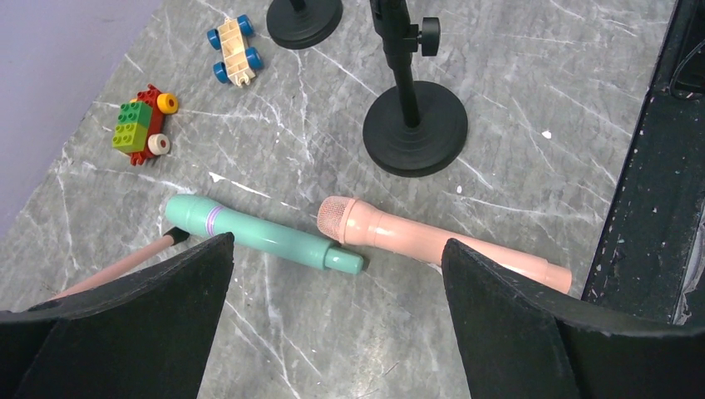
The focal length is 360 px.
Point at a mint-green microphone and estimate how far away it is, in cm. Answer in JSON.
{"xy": [194, 212], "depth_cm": 39.7}
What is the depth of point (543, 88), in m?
0.385
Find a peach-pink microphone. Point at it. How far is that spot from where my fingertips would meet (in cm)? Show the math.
Where the fingertips would meet: pixel (336, 243), depth ≈ 14.9 cm
Peach-pink microphone: pixel (353, 222), depth ≈ 34.5 cm
Forward = object depth − fingertip depth = 34.5 − 14.9 = 19.6 cm
Right of the fingertips ≈ 0.8 cm
Down from the fingertips ≈ 0.2 cm
Distance = √(forward² + right² + down²) = √(19.6² + 0.8² + 0.2²) = 19.6 cm
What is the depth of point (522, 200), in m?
0.354
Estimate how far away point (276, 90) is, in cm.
47.6
